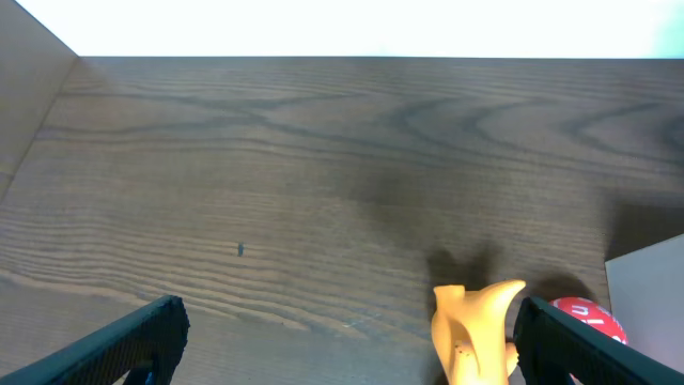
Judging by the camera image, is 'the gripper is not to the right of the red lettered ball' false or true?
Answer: True
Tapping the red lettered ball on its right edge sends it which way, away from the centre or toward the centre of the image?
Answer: Toward the centre
